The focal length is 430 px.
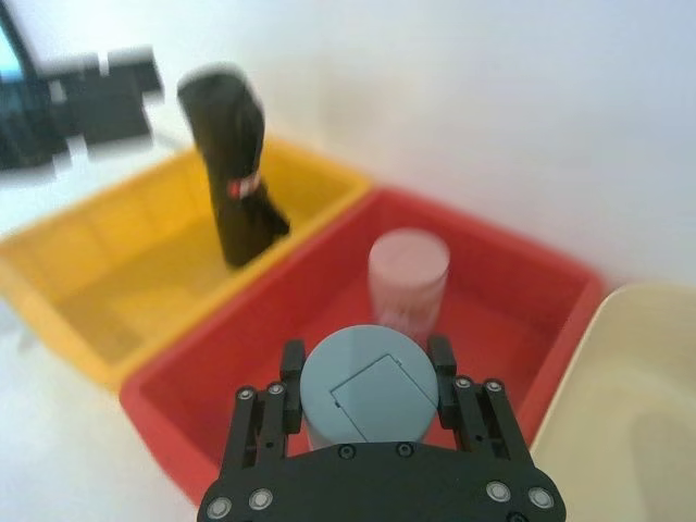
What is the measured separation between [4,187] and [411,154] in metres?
0.46

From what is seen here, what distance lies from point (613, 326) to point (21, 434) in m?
0.39

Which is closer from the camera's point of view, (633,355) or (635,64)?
(635,64)

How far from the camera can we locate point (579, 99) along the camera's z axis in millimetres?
242

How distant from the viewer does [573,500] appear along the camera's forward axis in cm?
23.9

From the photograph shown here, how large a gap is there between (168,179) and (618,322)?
1.211ft

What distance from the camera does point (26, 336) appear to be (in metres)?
0.33

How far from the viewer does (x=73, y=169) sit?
1.636 feet

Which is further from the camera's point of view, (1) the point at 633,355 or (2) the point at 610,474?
(1) the point at 633,355

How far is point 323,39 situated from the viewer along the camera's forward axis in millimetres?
325

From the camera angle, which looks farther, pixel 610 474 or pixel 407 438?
pixel 610 474

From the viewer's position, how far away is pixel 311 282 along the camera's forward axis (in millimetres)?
309

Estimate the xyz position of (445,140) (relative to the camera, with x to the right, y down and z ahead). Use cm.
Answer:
(7.0, -8.8, 31.2)

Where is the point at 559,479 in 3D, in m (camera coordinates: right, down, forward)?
(0.122, 0.127, 0.247)

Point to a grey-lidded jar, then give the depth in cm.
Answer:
(369,386), 14.2 cm

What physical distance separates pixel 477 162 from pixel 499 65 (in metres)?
0.07

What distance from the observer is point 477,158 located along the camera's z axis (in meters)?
0.30

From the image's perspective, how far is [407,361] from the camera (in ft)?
0.48
